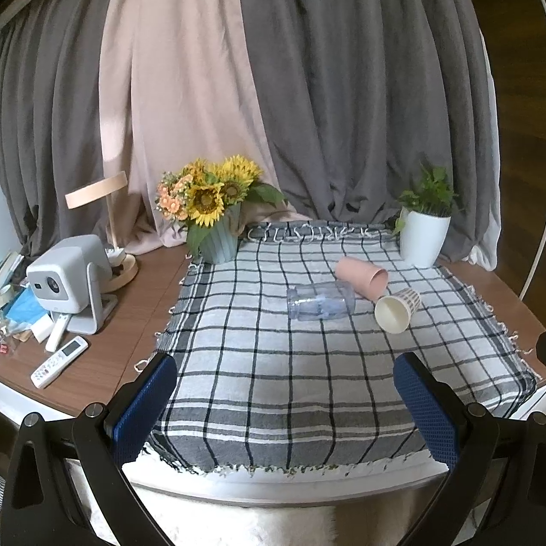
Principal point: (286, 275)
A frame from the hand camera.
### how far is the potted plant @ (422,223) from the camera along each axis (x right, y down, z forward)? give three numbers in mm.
343, -139, 586

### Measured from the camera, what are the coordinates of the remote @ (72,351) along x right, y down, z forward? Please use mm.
-435, 148, 393

